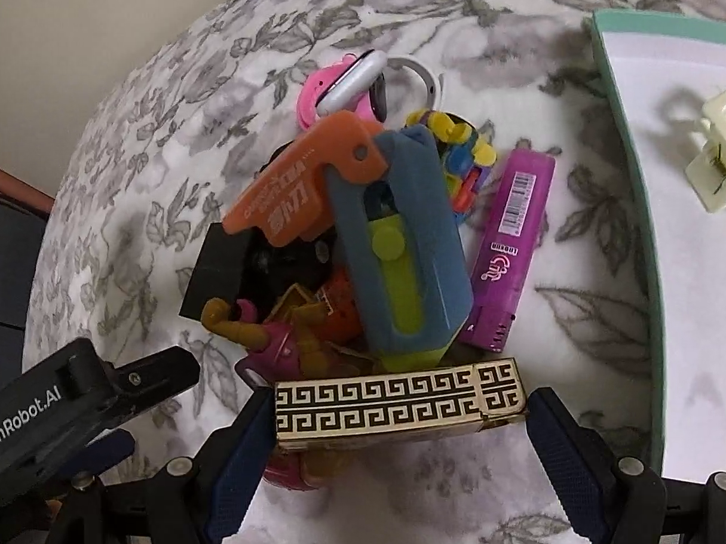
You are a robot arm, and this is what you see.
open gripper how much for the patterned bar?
0.020m.
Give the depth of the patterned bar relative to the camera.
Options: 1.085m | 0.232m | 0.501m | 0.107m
0.107m
